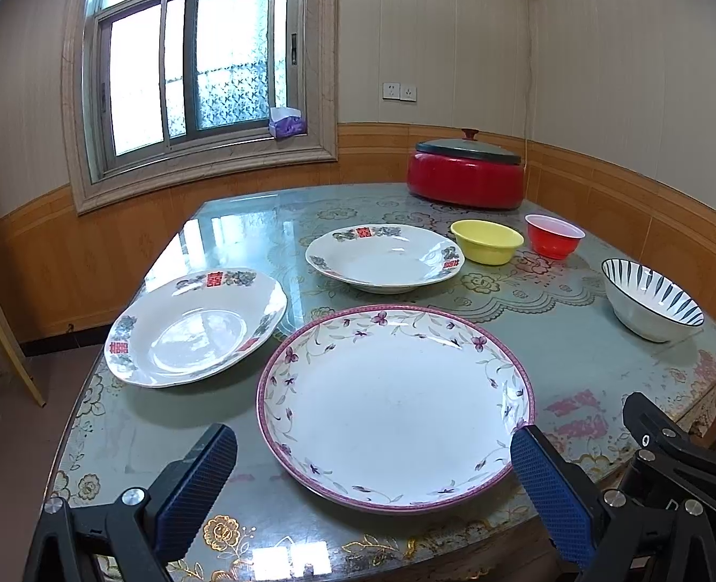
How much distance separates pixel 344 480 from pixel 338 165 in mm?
1535

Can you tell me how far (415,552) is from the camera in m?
0.146

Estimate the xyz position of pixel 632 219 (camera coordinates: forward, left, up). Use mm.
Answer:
(1070, -1208, 367)

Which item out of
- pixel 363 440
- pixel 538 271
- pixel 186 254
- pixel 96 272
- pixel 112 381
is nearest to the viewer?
pixel 363 440

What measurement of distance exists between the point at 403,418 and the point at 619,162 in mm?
1594

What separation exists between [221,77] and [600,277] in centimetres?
173.8

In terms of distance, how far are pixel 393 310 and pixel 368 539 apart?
0.697 feet

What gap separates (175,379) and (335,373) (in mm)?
134

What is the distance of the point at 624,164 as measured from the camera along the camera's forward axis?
3.441ft

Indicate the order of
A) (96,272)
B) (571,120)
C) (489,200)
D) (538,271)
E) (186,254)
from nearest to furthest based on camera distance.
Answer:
(538,271)
(186,254)
(489,200)
(571,120)
(96,272)

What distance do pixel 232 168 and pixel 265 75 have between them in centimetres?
51.6

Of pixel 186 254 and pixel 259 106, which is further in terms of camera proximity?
pixel 259 106

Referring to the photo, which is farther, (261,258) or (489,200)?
(489,200)

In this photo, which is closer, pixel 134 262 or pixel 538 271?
pixel 538 271

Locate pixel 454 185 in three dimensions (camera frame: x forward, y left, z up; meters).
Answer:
(0.744, -0.229, 0.258)

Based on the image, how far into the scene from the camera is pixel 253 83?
4.416ft

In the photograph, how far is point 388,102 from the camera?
4.672 ft

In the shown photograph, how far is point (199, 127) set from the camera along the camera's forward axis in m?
1.380

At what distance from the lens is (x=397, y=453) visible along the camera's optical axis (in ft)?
0.667

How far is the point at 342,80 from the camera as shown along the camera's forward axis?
132.9 cm

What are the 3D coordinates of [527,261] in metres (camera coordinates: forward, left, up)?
(0.504, -0.285, 0.056)

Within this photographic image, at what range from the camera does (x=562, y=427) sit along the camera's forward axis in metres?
0.217

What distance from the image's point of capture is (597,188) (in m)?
1.244
